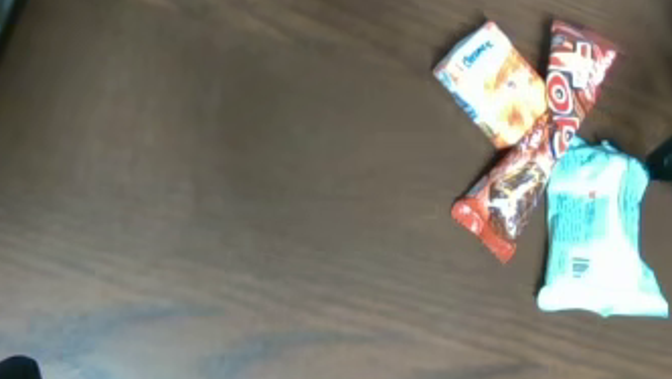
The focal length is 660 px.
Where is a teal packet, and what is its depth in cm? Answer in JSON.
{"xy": [600, 280], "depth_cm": 45.6}
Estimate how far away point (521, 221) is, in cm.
46.1
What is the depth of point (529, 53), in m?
0.49
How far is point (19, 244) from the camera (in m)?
0.38
